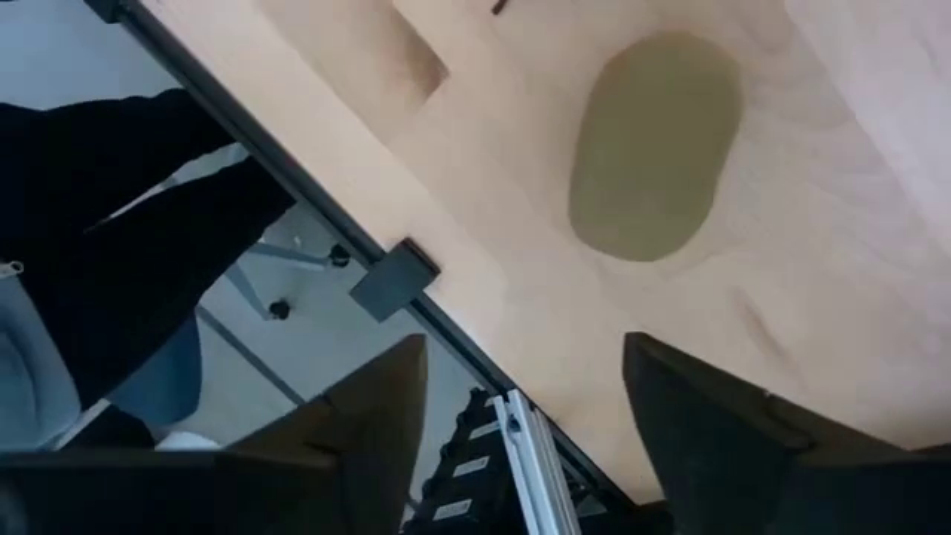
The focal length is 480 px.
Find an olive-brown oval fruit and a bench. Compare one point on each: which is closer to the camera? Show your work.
Olive-brown oval fruit: pixel (653, 146), depth: about 13.1 cm
Bench: pixel (892, 268), depth: about 16.4 cm
Depths: 13.1 < 16.4
Closer: olive-brown oval fruit
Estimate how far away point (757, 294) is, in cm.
18.7
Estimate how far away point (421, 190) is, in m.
0.214
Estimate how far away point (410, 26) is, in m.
0.176
